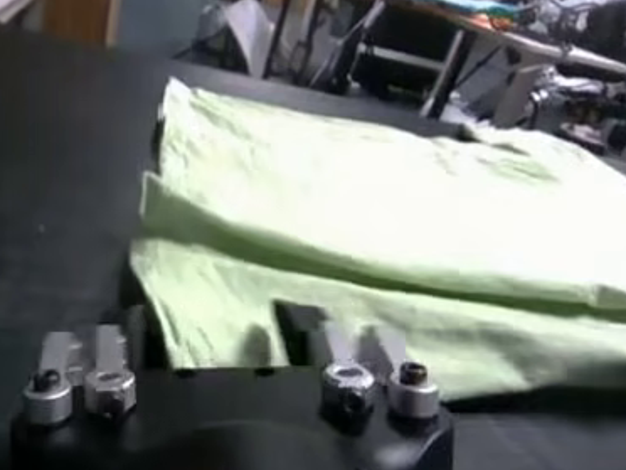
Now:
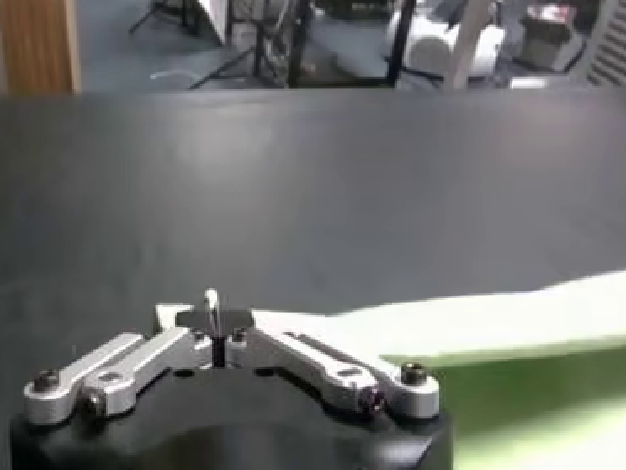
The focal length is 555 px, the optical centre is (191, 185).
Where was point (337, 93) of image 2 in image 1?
[371, 108]
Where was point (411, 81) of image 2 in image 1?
hidden
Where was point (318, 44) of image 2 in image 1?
hidden
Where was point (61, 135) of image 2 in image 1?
[80, 72]
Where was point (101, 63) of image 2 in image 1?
hidden
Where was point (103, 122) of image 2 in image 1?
[127, 72]
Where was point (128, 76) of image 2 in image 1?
hidden
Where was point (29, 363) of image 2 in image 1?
out of view
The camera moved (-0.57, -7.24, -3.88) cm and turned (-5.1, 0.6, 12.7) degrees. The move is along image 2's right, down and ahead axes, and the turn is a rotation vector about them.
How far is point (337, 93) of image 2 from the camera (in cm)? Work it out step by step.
Same point in image 1: (371, 108)
Lens distortion: small
Corrected for the turn = (371, 108) rotated by (5.1, -0.6, -12.7) degrees = (341, 20)
Disparity in y = 20 - 93 = -73 px
Pixels from centre = 20 - 185 = -165 px
Depth = (focal length * move down - pixels from centre * move ahead) / disparity = (555 * (-7.24) - (-165) * (-3.88)) / (-73) = (-4018.2 - 640.2) / (-73) = -4658.4 / (-73) = 63.8 cm
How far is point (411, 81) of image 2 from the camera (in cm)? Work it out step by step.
Same point in image 1: hidden, so can't triangulate
Depth: about 279.4 cm
